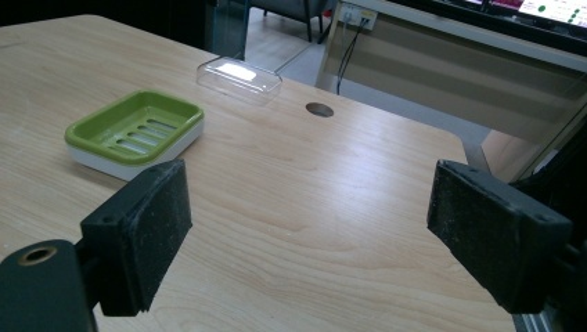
I need to know which of the spot at pixel 176,284 and the spot at pixel 231,187 is farther from the camera.
The spot at pixel 231,187 is farther.
When you look at this photo, can you tell me which of the two, the spot at pixel 287,251 or the spot at pixel 398,209, is positioned farther away from the camera that took it?
The spot at pixel 398,209 is further away.
